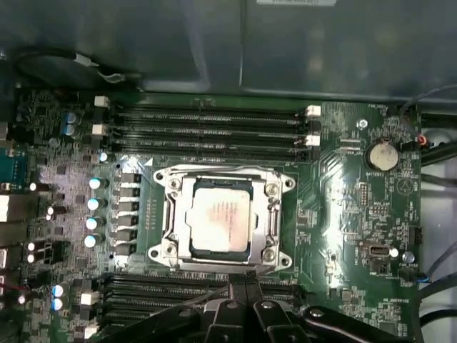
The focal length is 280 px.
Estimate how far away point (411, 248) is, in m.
0.201
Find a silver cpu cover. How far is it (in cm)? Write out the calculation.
Pixel: (221, 228)
Endpoints: (164, 216), (280, 221)
Apparent size = sqrt((280 - 164)^2 + (221 - 216)^2) = 116 px
Real size: about 8.2 cm
Distance from the camera = focal length * real size / apparent size = 280 * 8.2 / 116 = 19.8 cm
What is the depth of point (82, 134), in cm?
21.1
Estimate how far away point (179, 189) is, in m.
0.202
